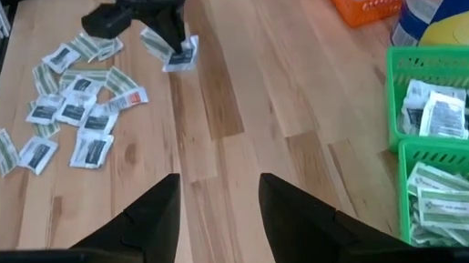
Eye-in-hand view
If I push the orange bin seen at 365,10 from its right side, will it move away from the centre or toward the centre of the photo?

Toward the centre

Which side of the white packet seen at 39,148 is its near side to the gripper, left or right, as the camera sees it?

Right

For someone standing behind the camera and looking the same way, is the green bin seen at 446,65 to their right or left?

Right

